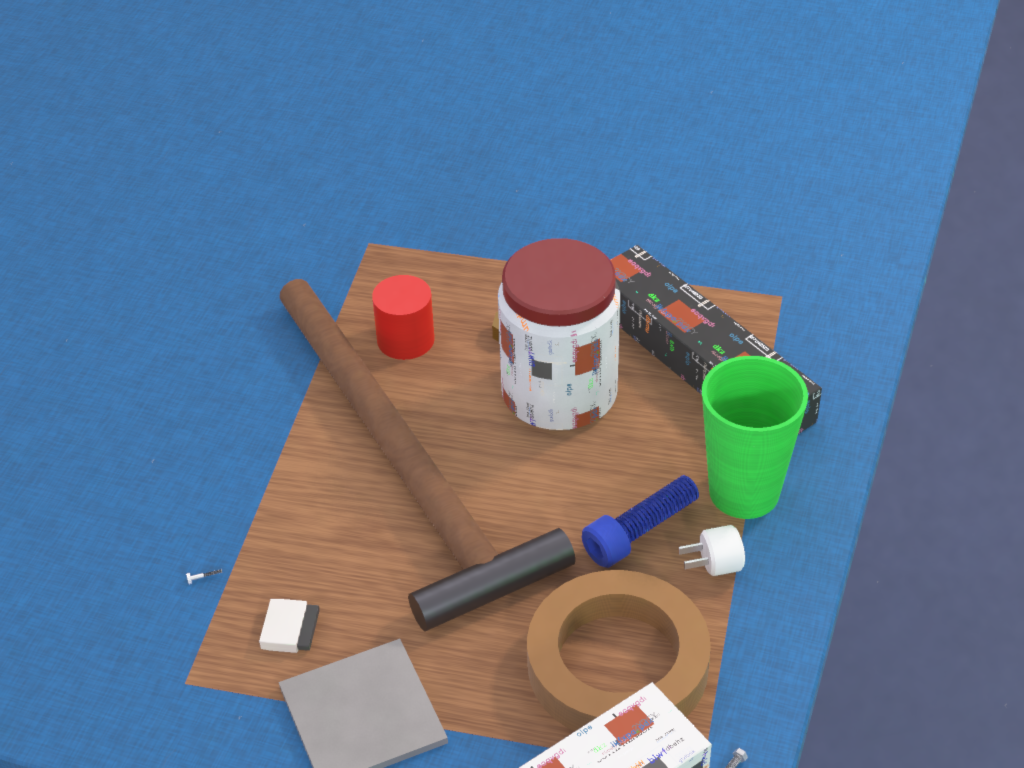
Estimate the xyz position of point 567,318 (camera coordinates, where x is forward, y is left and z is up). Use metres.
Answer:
(1.194, -0.037, 0.044)

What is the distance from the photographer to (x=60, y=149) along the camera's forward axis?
1.518 meters

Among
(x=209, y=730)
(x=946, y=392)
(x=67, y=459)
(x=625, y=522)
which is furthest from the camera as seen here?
(x=946, y=392)

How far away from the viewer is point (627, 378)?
1.310 m

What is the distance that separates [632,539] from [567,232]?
1.085ft

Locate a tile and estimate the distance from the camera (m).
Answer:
(363, 710), 1.104 m

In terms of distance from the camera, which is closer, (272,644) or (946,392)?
(272,644)

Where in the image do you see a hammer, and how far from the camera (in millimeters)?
(426, 483), 1209 millimeters

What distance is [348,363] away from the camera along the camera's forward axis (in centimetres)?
129.1

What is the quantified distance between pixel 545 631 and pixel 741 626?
0.130 m

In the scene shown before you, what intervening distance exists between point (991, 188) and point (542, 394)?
58.29 inches

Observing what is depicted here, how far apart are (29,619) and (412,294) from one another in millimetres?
358

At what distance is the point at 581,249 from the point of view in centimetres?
123.4

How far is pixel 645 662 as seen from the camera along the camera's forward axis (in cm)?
113.2

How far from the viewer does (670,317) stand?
1.301 meters

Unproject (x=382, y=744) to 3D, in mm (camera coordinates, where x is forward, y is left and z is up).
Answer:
(1086, 79, -220)

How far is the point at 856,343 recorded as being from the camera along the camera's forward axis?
1.330 m

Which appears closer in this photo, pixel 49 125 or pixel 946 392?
pixel 49 125

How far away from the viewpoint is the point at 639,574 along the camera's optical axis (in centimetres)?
115.1
